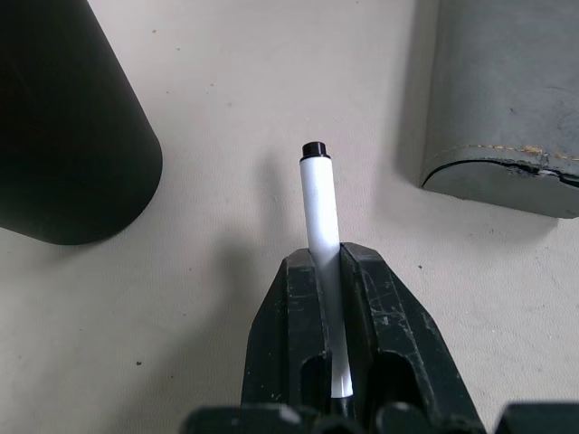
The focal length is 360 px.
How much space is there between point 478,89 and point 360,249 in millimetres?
81

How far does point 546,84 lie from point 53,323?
184 millimetres

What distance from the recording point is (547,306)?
0.394ft

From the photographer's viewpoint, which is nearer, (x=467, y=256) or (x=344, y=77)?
(x=467, y=256)

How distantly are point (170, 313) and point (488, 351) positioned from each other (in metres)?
0.103

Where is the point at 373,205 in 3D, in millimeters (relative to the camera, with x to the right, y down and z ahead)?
(30, -6, 132)

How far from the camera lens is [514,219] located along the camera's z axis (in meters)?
0.131

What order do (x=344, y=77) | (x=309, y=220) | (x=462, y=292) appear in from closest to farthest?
(x=309, y=220)
(x=462, y=292)
(x=344, y=77)

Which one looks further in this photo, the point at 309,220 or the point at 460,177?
the point at 460,177

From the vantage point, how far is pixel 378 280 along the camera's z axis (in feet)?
0.239

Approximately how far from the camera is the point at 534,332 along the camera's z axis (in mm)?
116

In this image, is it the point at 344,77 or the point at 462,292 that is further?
the point at 344,77

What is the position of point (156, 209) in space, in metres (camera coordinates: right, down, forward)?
(-0.050, -0.004, 0.132)

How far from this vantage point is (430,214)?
0.130 metres

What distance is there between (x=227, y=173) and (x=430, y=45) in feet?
0.376

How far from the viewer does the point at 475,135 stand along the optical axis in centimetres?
11.6

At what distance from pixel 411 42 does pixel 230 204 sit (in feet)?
0.393

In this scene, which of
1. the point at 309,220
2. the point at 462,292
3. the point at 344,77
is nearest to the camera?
the point at 309,220

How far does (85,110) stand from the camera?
0.286 feet

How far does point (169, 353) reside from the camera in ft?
0.360

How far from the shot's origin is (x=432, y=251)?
12.6cm

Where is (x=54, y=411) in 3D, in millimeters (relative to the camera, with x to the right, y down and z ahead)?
(-70, 56, 103)
